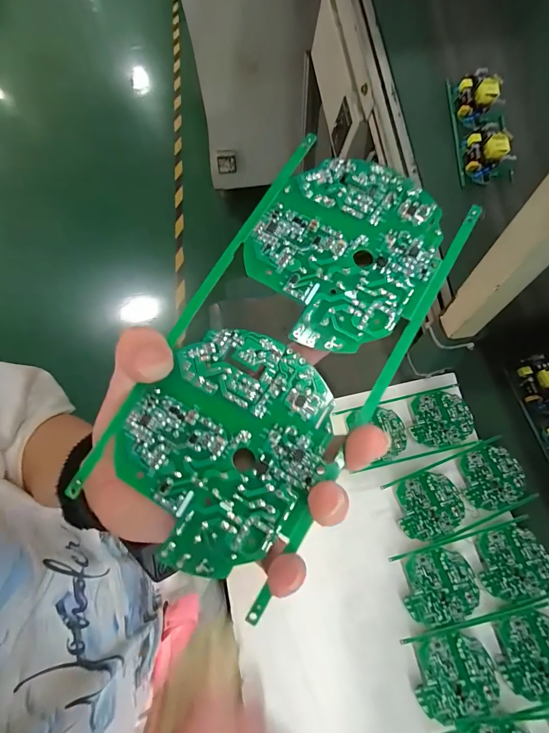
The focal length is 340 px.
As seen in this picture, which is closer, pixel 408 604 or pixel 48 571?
pixel 48 571

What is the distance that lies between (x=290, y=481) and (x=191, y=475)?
0.041 meters

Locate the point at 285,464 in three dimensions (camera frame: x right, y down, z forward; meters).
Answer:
(0.004, 0.040, 0.139)

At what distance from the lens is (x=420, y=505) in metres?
0.479

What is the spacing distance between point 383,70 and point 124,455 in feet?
2.616

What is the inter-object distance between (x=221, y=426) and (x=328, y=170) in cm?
13.5

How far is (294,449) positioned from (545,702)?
53.0cm

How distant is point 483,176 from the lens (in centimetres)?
57.9

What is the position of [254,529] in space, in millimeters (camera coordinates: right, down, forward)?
(-8, 65, 136)

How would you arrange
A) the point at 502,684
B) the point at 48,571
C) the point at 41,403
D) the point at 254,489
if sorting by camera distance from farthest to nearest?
the point at 502,684
the point at 41,403
the point at 48,571
the point at 254,489

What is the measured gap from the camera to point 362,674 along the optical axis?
1.352 ft

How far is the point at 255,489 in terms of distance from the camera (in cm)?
13.8

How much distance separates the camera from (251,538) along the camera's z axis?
13.5cm

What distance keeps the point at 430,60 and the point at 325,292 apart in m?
0.741

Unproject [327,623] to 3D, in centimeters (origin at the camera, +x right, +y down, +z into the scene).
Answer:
(7.0, 34.1, 44.9)

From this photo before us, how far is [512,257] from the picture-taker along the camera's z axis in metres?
0.317

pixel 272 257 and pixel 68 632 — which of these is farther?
pixel 68 632

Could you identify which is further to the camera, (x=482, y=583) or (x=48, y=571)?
(x=482, y=583)

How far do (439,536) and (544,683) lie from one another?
0.180 metres

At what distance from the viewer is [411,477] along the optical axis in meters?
0.493

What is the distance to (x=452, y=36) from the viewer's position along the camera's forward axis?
82.1 centimetres

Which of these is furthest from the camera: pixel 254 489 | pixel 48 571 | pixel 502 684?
pixel 502 684

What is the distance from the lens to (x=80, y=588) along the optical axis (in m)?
0.273
